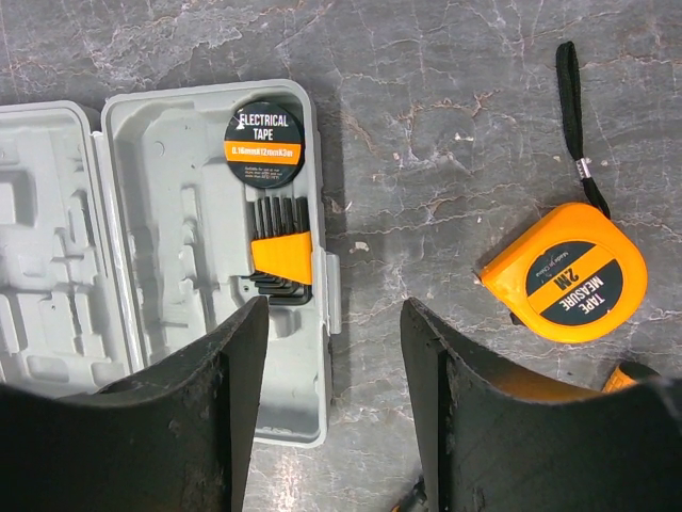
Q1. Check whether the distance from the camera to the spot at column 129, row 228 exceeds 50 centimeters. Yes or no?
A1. No

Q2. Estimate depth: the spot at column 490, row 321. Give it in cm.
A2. 22.4 centimeters

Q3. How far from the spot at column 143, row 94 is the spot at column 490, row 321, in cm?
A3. 21.9 centimeters

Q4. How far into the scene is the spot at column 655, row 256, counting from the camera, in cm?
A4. 19.7 centimeters

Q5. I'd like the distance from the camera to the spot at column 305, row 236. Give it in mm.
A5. 218 millimeters

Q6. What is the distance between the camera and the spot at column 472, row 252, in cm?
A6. 21.7 centimeters

